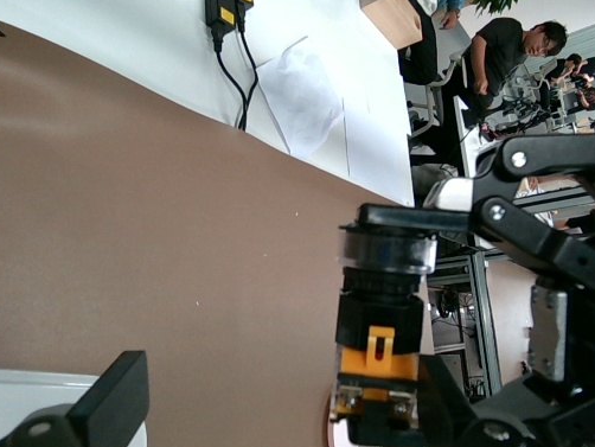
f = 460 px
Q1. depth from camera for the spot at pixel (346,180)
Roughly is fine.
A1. ~103 cm

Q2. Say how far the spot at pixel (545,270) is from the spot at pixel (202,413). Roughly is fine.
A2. ~53 cm

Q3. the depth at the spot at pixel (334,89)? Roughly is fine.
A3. ~106 cm

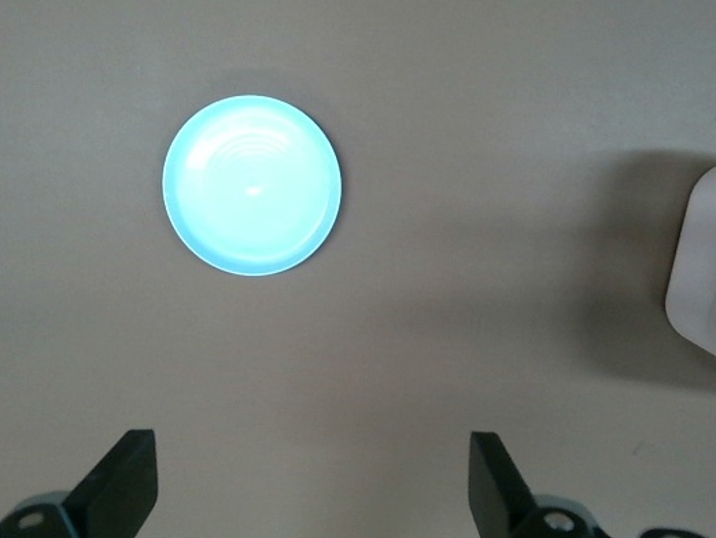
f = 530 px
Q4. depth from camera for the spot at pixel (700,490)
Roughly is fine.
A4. ~63 cm

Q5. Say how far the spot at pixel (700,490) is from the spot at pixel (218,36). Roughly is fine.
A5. ~75 cm

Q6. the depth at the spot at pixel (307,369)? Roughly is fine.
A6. ~60 cm

